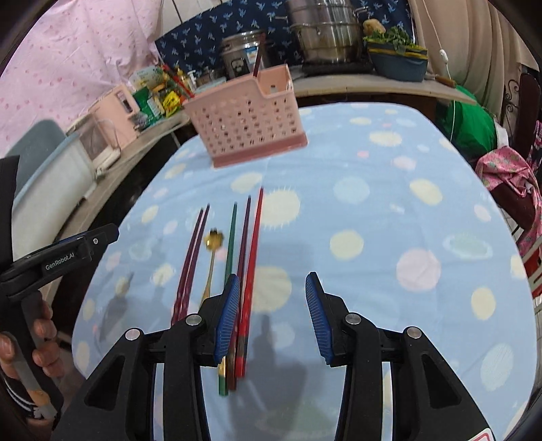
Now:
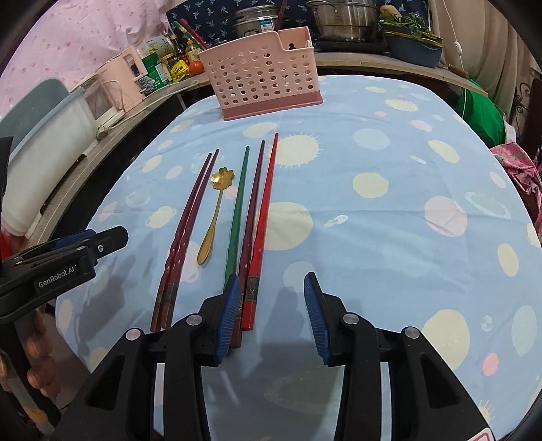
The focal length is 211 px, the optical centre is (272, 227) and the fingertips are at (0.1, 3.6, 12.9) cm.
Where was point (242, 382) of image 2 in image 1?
[237, 414]
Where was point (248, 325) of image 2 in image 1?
[240, 374]
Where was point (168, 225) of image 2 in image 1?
[169, 284]
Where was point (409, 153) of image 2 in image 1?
[388, 201]
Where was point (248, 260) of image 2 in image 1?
[238, 321]
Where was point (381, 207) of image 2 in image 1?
[355, 267]
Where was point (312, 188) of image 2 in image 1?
[293, 251]
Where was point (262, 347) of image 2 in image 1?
[252, 390]
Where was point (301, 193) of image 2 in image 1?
[283, 256]
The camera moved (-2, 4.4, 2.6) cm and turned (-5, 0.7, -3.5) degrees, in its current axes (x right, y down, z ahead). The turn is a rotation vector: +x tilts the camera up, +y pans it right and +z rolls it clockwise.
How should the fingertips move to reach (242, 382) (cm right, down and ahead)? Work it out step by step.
In image 1: (237, 414)
Lens distortion: too large to triangulate
Estimated depth ≈ 10.9 cm
Right of the camera ≈ -1.9 cm
Down from the camera ≈ 10.1 cm
From the fingertips = (right, down, depth) - fingertips = (-1.9, 10.1, 10.9) - (0.1, 3.6, 12.9) = (-2.0, 6.5, -2.0) cm
If I closed now, would that point be between the fingertips? no
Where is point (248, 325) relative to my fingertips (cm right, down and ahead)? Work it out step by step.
In image 1: (240, 374)
Lens distortion: too large to triangulate
Estimated depth ≈ 13.0 cm
Right of the camera ≈ -1.6 cm
Down from the camera ≈ 6.5 cm
From the fingertips = (right, down, depth) - fingertips = (-1.6, 6.5, 13.0) - (0.1, 3.6, 12.9) = (-1.7, 2.9, 0.1) cm
If I closed now, would that point be between the fingertips? no
